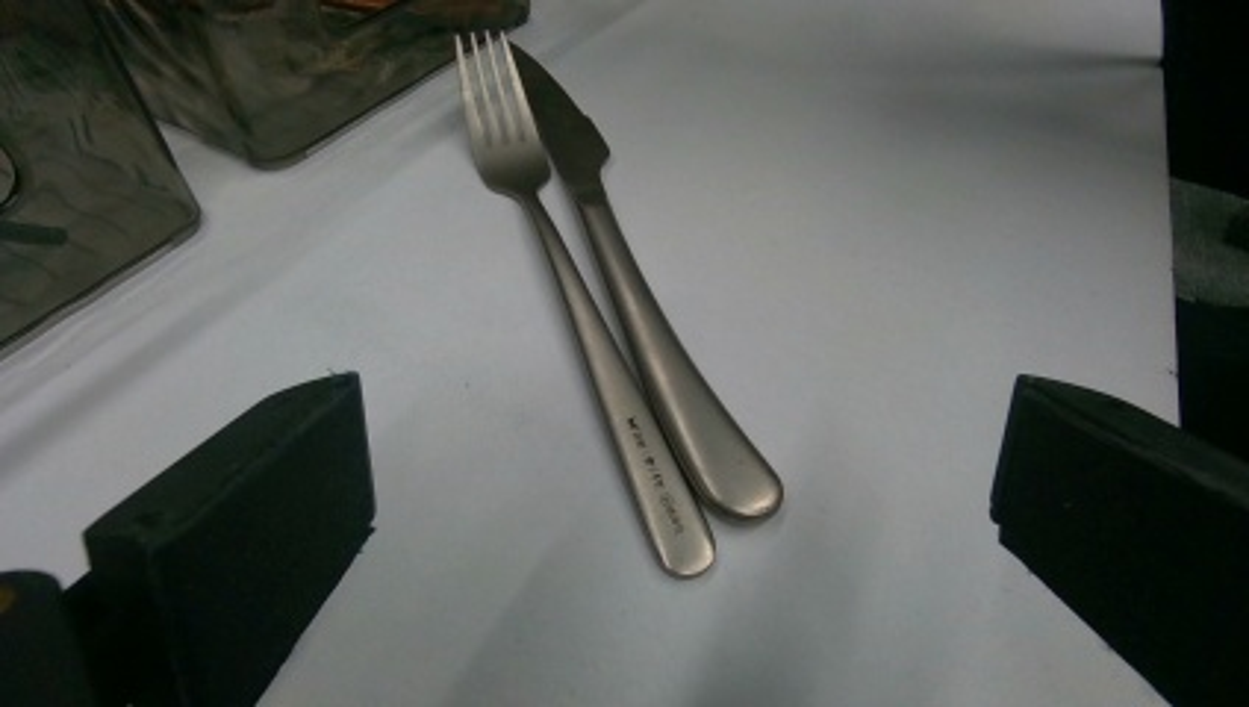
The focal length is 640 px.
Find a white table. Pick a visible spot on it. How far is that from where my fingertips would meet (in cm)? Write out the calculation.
Where the fingertips would meet: at (679, 396), depth ≈ 11.4 cm
White table: at (914, 222), depth ≈ 21.6 cm
Forward = object depth - fingertip depth = 21.6 - 11.4 = 10.2 cm
Right of the fingertips ≈ 8.9 cm
Down from the fingertips ≈ -5.2 cm
Straight-line distance = sqrt(forward^2 + right^2 + down^2) = sqrt(10.2^2 + 8.9^2 + (-5.2)^2) = 14.5 cm
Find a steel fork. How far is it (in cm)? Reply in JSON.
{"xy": [567, 281], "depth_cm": 18.1}
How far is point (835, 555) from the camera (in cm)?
14.0
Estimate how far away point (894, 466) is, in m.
0.155
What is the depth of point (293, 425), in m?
0.071
